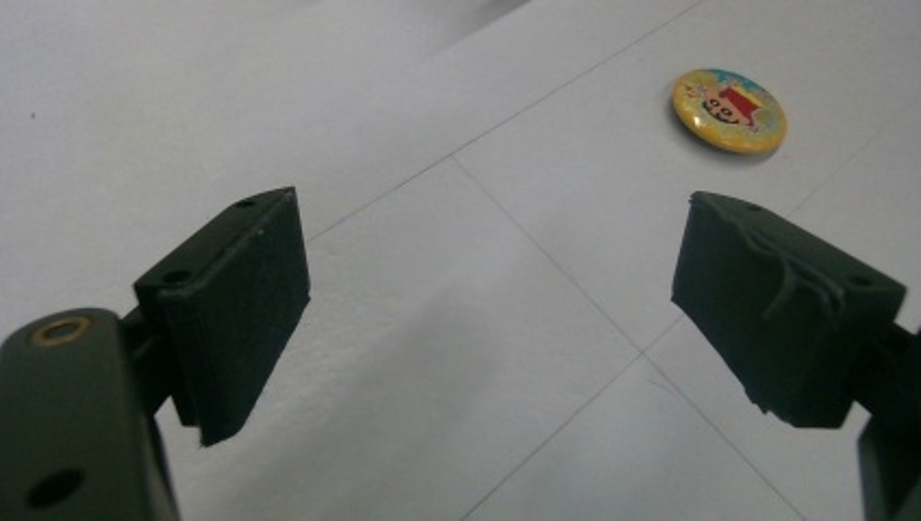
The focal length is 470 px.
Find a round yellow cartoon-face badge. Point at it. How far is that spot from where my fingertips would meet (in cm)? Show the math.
Where the fingertips would meet: pixel (481, 240), depth ~ 10.8 cm
Round yellow cartoon-face badge: pixel (726, 109), depth ~ 17.4 cm
Forward = object depth - fingertip depth = 17.4 - 10.8 = 6.6 cm
Right of the fingertips ~ 9.4 cm
Down from the fingertips ~ -5.2 cm
Distance = sqrt(forward**2 + right**2 + down**2) = sqrt(6.6**2 + 9.4**2 + (-5.2)**2) = 12.6 cm
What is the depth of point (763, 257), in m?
0.075
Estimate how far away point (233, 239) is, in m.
0.075
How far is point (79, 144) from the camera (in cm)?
16.8
